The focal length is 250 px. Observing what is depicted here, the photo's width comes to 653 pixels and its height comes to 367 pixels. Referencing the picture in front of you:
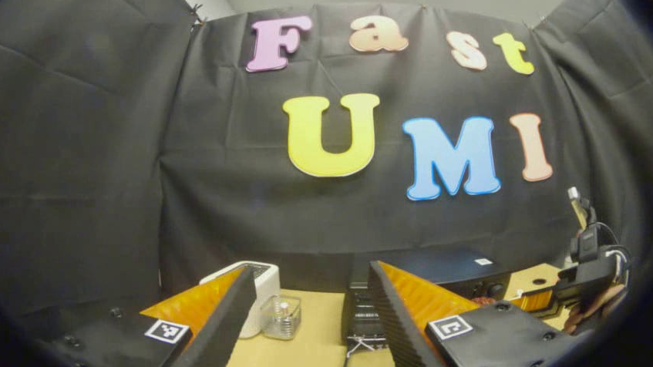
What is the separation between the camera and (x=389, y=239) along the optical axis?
0.805m

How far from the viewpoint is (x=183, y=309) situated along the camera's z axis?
3.45 inches

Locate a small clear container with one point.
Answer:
[281, 318]

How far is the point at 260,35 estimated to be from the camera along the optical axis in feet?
3.204

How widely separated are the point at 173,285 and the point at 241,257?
1.193 feet

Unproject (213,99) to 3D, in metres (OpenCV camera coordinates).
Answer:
(-0.479, -0.398, 0.905)

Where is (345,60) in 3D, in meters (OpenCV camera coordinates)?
(0.090, -0.576, 0.906)

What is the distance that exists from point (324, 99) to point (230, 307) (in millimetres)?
886

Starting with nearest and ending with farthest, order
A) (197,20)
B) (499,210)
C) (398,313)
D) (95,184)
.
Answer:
(398,313) → (95,184) → (499,210) → (197,20)

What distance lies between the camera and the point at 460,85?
0.839 meters

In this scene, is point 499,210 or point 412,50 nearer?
point 499,210

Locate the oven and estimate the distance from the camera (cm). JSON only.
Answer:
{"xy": [452, 264], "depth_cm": 51.3}

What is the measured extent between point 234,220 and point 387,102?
751 mm

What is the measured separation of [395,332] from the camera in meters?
0.088

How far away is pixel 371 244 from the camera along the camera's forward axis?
2.652 feet

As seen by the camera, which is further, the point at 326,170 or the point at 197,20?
the point at 197,20

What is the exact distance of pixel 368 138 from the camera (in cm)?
83.9

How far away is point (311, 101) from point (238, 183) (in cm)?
44.0

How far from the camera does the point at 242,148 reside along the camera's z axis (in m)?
0.868
